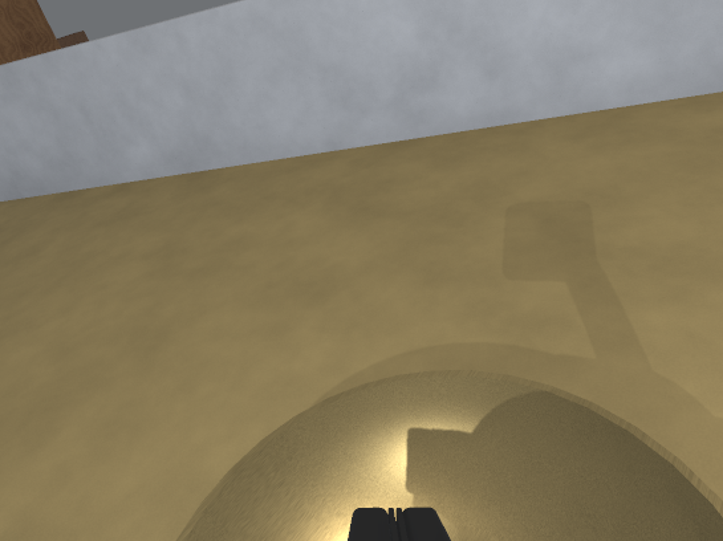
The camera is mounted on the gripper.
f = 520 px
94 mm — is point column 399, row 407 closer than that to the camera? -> no
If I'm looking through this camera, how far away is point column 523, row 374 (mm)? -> ~255 mm
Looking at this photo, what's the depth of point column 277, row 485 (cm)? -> ~19.8 cm
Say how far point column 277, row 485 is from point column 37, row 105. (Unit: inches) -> ~25.0 in
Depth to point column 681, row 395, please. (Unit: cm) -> ~22.6 cm
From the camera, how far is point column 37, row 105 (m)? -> ~0.632 m
